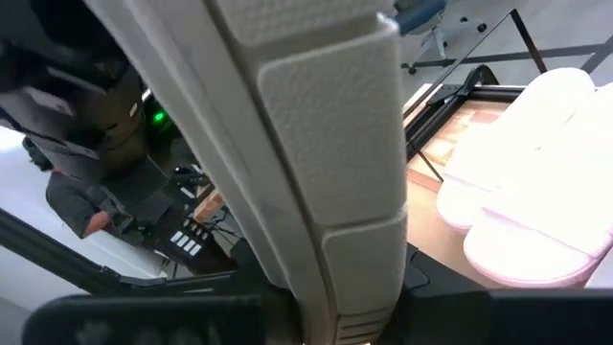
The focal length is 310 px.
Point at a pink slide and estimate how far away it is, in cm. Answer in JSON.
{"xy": [494, 145], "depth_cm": 36.7}
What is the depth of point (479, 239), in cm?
31.7
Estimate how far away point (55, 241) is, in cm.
51.1
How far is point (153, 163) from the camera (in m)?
0.209
